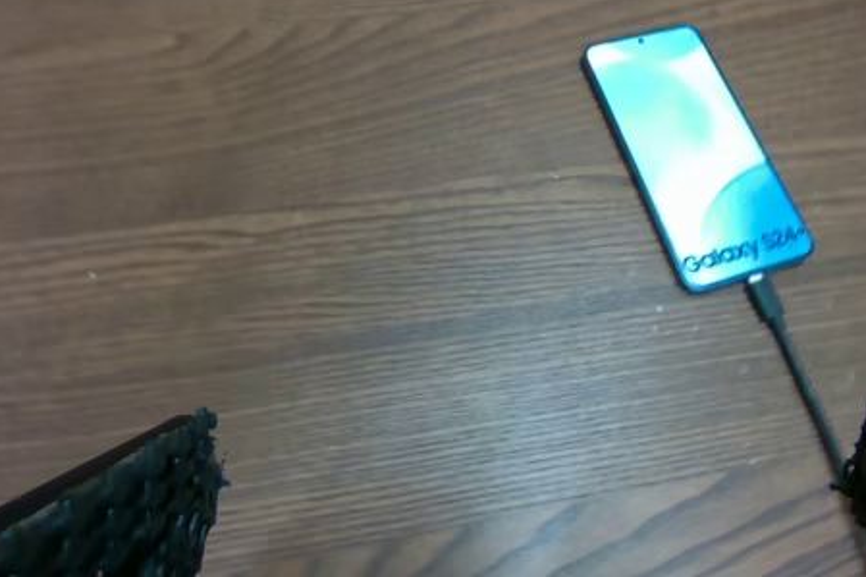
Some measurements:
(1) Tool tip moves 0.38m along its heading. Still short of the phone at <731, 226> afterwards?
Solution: No
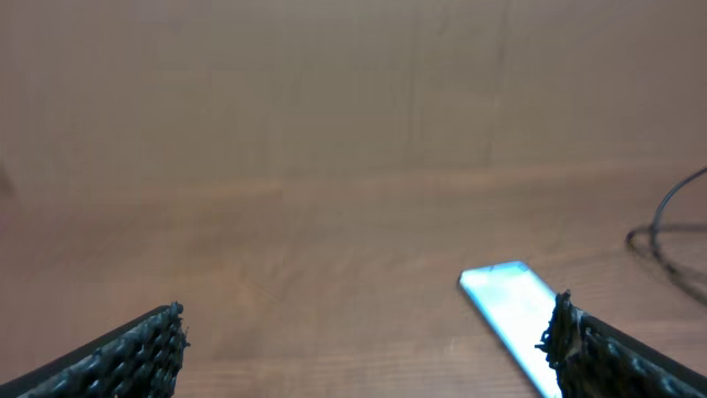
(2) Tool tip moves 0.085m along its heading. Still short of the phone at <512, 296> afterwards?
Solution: Yes
